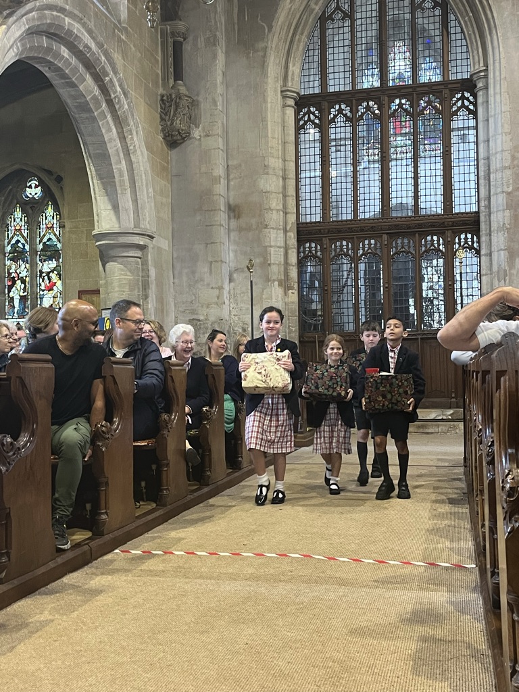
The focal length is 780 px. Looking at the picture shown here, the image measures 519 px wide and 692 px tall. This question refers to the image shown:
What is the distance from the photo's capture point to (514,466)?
1744 mm

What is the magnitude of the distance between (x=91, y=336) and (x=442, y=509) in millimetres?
2667

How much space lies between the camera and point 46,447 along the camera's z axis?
3.70 metres

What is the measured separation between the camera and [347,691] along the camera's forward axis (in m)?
2.41

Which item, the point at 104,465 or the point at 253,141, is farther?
the point at 253,141

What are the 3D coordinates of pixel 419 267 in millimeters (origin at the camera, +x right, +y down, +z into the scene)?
(2723, -1324, 13172)

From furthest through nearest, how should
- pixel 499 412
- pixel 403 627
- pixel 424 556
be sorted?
pixel 424 556 > pixel 403 627 > pixel 499 412

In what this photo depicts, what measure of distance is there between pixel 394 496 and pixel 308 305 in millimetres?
8042

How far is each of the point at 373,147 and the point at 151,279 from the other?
4.68 meters

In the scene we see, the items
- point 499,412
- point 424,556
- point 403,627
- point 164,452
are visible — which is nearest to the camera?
point 499,412

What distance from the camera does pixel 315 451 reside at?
605cm

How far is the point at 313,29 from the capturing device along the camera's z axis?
1362 centimetres

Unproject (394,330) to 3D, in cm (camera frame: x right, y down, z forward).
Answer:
(104, -12, 597)

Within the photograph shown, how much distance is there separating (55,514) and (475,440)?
2.25 m

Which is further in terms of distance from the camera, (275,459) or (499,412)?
(275,459)

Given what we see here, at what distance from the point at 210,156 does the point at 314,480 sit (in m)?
7.62

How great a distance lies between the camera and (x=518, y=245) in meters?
12.1

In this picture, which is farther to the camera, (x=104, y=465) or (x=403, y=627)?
(x=104, y=465)

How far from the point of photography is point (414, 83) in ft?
43.7

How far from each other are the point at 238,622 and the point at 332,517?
2071 millimetres

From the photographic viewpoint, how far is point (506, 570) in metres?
1.85

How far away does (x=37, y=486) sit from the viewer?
3.60 m

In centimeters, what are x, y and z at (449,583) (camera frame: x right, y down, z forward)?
(87, 109, 356)
